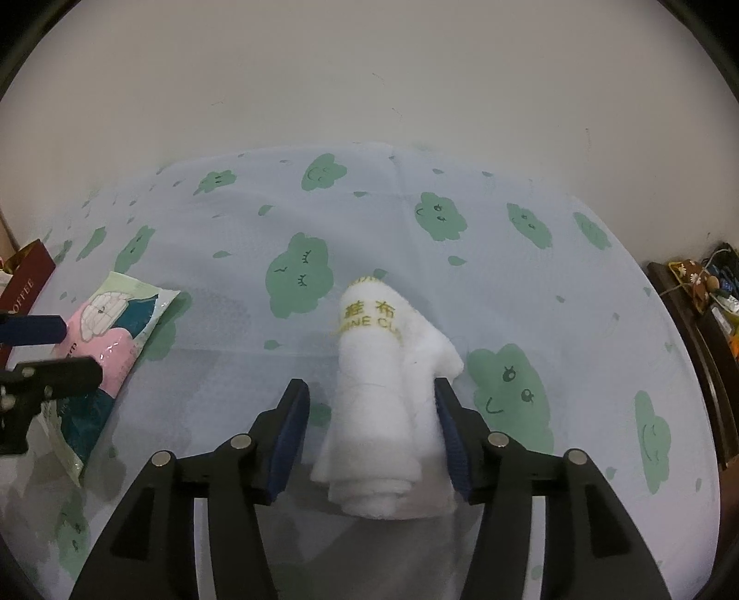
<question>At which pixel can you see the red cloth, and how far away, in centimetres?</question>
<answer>Not in frame.</answer>
